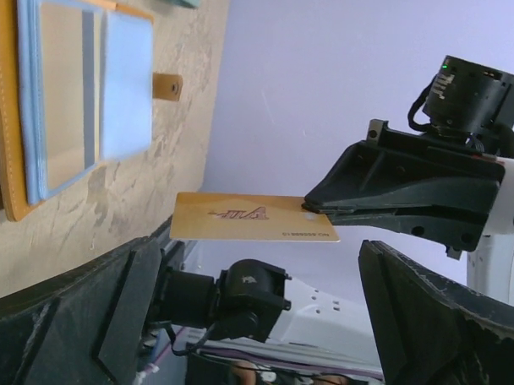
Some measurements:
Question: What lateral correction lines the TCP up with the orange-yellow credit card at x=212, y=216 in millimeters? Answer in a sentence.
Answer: It's 27 millimetres to the left.

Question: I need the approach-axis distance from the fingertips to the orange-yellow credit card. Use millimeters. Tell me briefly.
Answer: 36 millimetres.

